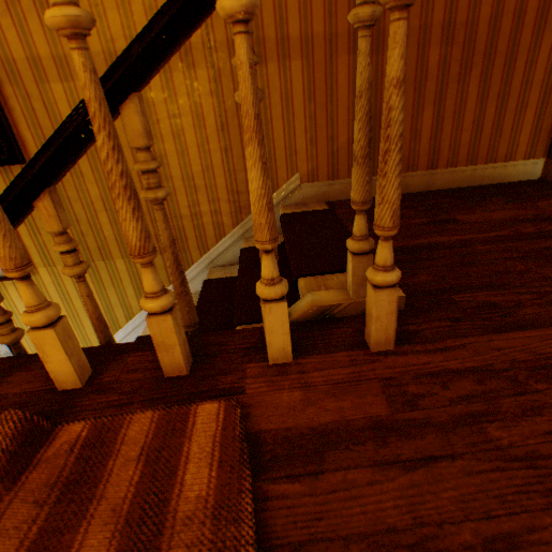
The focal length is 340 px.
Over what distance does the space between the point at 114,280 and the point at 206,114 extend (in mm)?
1590

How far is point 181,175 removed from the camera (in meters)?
2.71

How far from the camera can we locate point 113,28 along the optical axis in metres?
2.32

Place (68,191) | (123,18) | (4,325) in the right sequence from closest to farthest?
(4,325) → (123,18) → (68,191)

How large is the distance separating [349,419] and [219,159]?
7.49 ft

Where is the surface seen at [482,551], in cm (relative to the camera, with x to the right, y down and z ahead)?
(38, 50, 58)

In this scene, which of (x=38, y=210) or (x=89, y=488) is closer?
(x=89, y=488)

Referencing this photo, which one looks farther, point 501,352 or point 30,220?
point 30,220

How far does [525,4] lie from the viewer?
93.2 inches

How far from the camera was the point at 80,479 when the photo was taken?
0.78 metres

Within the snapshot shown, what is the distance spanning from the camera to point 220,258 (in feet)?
9.89

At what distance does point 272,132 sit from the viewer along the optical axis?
262 cm

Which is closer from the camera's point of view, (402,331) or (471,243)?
(402,331)

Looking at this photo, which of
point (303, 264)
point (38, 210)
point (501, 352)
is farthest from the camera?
point (303, 264)

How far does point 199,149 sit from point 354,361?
7.02ft

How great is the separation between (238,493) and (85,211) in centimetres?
270

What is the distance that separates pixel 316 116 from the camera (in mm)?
2588

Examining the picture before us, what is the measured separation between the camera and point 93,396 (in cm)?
106

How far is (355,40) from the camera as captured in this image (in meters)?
2.40

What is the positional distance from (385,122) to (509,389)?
0.79 metres

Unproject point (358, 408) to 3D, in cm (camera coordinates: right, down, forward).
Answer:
(23, 36, 91)

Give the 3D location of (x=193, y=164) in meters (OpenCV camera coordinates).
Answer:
(-0.62, -0.83, 2.69)

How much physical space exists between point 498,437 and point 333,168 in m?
2.32
